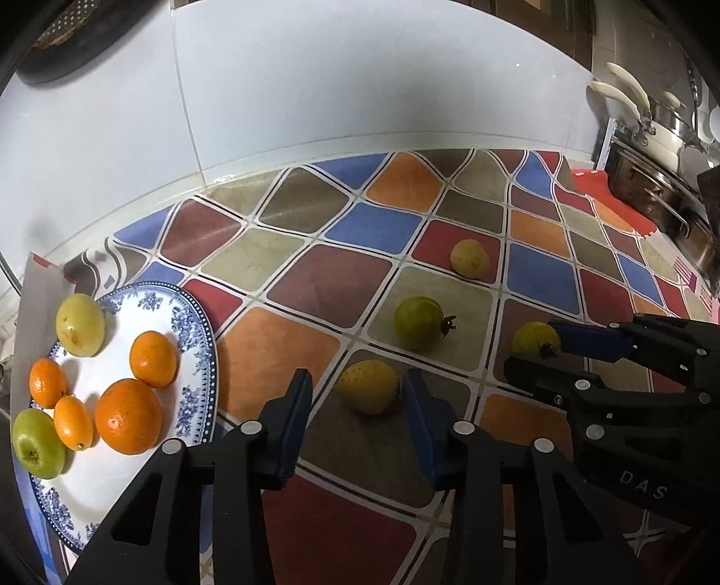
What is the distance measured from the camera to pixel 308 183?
0.783 ft

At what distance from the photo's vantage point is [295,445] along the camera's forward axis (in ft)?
0.266

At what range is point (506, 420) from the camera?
0.117m

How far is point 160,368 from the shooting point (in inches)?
4.82

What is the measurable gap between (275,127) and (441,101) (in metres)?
0.189

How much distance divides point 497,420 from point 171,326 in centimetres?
20.3

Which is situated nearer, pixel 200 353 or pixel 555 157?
pixel 200 353

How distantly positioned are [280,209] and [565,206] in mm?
360

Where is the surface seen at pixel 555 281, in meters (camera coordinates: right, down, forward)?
(0.162, -0.020, 0.183)

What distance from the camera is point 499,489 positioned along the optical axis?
5.0cm

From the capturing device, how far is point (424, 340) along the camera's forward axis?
0.140 m

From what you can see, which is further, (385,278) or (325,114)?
(325,114)

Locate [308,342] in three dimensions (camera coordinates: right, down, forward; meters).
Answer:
(-0.027, 0.020, 0.155)

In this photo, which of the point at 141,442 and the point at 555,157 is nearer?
the point at 141,442

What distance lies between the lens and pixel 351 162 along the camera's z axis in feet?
0.800

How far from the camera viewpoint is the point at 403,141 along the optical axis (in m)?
0.271

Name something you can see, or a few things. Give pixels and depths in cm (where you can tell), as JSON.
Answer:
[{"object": "yellow-green fruit", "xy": [81, 324]}, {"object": "bench", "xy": [314, 288], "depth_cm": 18.4}, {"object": "yellow speckled fruit", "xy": [368, 385], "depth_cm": 11.6}, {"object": "green apple", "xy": [38, 444]}]

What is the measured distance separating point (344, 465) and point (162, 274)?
0.221m
